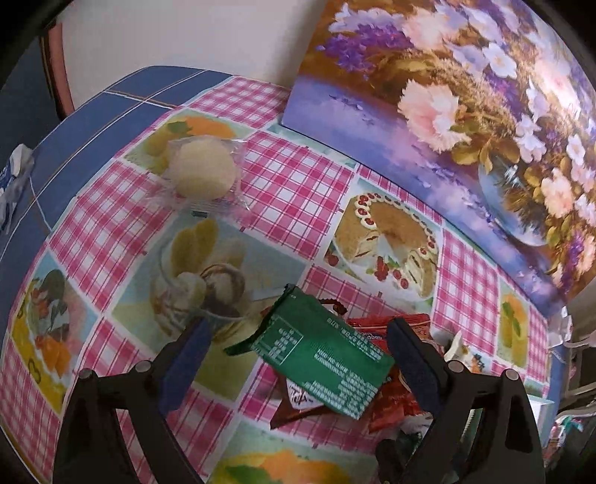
1. How distant is the spot at pixel column 259, row 84 from the spot at pixel column 116, row 308 (mm)? Just the number.
370
2. Measure the spot at pixel column 469, row 309 to the spot at pixel column 341, row 273, straight line. Report lengths in mm. Just the number.
160
3. Measure how much further back the spot at pixel column 296, row 136 is relative to the spot at pixel column 469, row 309. Report lengths in mm. Just the number.
54
4. What's the z-distance of the spot at pixel column 460, row 311 from the camera (mm)? Just the number.
191
5. Does the spot at pixel column 116, row 308 lie beyond 100 millimetres of the camera?
Yes.
6. Is the spot at pixel column 342, row 172 nearer than 500 millimetres to the camera or not?
Yes.
7. Depth reading at the spot at pixel column 341, row 273 (mm)? Just the number.
182
